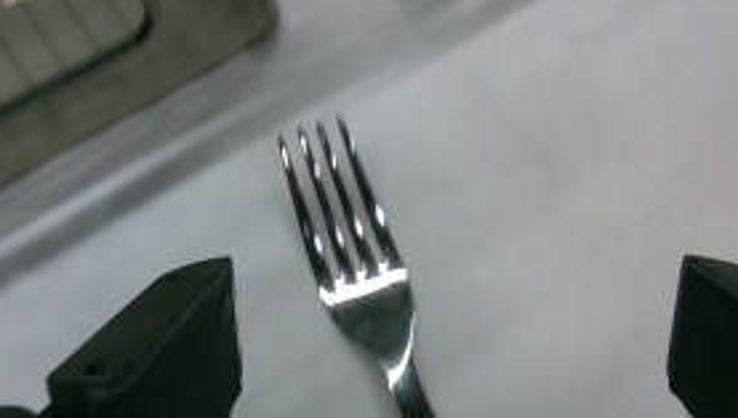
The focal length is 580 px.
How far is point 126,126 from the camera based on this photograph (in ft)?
0.554

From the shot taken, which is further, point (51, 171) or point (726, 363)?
point (51, 171)

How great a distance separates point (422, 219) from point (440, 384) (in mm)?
47

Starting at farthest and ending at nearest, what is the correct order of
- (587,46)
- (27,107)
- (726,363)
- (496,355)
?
(587,46), (496,355), (27,107), (726,363)

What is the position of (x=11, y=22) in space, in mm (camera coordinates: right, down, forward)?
(-74, -38, 128)

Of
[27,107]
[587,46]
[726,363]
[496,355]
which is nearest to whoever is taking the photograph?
[726,363]

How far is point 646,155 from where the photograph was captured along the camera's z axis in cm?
17.7

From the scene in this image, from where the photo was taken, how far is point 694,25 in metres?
0.190

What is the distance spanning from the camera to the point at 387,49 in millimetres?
181

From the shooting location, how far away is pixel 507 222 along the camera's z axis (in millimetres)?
170

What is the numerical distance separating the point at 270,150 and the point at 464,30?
72 millimetres

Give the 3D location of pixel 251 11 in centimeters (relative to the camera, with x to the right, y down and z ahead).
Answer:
(-3.1, -5.2, 16.0)

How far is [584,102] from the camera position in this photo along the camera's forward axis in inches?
7.11

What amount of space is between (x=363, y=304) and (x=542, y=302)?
5.2cm

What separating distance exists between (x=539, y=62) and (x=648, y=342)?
9.2 centimetres

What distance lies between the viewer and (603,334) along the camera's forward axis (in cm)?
16.3

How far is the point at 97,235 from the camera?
162 mm

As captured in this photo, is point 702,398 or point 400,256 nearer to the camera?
point 702,398

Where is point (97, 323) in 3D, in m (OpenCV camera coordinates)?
(-0.072, 0.031, 0.157)

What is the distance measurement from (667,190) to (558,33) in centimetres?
6.1

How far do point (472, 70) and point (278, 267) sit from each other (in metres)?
0.085

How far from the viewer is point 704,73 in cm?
18.6

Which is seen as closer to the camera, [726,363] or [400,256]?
[726,363]
